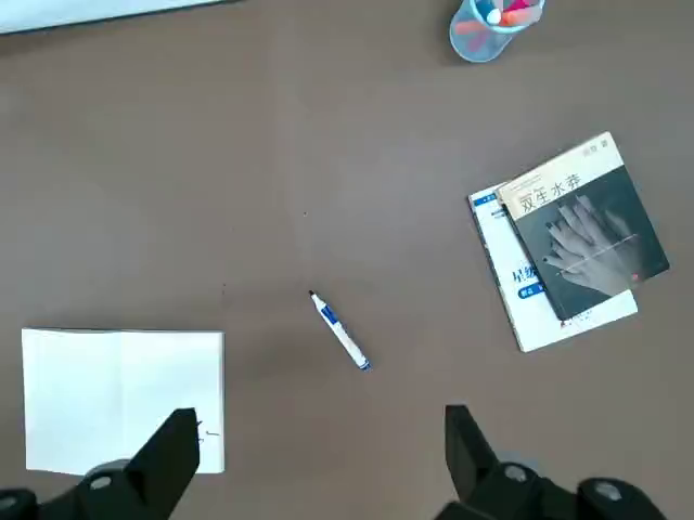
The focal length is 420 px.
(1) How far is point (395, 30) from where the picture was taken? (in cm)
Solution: 58.2
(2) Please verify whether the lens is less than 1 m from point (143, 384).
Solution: Yes.
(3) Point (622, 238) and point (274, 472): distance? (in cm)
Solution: 59.9
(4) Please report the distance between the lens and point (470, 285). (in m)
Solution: 0.603
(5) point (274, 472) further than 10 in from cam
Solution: Yes.
